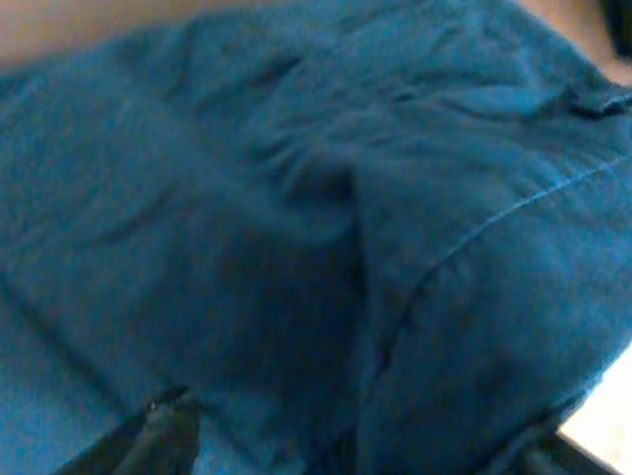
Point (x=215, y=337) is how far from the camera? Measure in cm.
Estimated at 20.2 centimetres.

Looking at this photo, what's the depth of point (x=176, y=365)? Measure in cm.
20.0 centimetres, roughly.

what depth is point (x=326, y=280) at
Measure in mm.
199 millimetres from the camera.

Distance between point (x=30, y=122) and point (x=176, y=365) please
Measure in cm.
Just about 12.6 centimetres.

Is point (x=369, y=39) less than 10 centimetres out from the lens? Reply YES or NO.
NO

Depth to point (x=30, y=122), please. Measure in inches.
Point (x=30, y=122) sits about 8.3 inches away.

